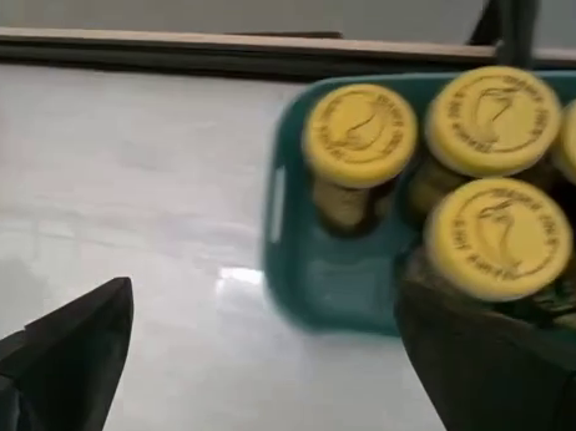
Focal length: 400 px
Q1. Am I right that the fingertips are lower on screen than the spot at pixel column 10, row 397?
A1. No.

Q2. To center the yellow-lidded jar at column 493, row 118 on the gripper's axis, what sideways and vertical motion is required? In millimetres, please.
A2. Move 104 millimetres to the right and 38 millimetres up.

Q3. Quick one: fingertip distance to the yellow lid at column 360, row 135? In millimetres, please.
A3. Around 111 millimetres to the yellow lid at column 360, row 135.

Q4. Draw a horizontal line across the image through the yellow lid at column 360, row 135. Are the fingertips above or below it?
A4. In the image, the fingertips are below the yellow lid at column 360, row 135.

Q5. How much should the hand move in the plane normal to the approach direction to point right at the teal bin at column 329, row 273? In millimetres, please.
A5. To line the gripper up with the teal bin at column 329, row 273 in its own frame, it should move 58 millimetres to the right and 72 millimetres down.

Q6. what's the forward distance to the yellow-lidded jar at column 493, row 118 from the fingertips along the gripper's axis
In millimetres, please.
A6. 83 millimetres from the fingertips.

